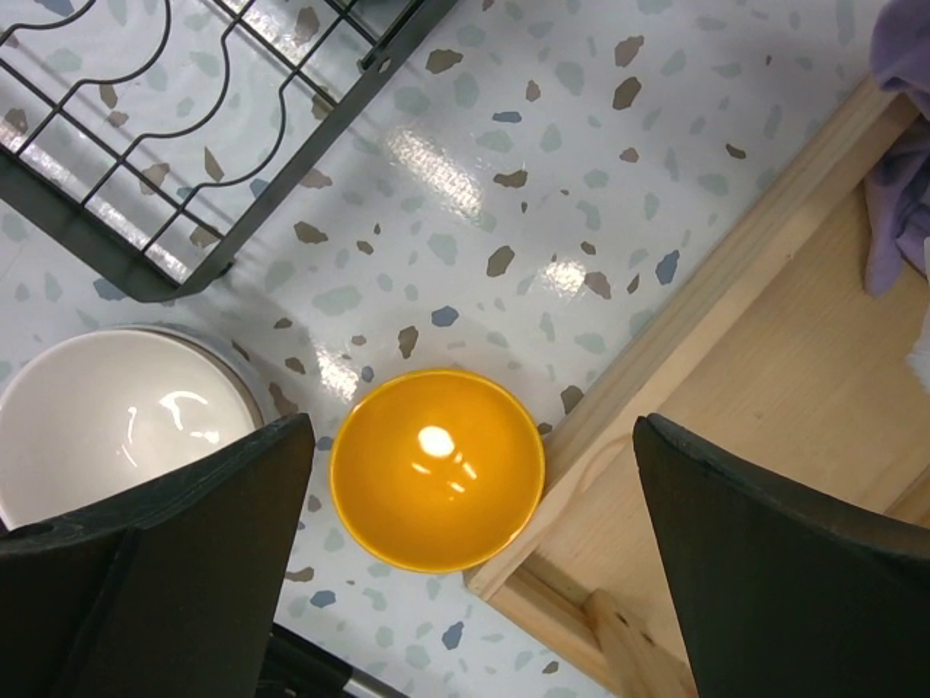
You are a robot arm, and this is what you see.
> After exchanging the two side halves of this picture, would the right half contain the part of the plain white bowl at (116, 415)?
yes
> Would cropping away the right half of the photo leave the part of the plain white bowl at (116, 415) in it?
yes
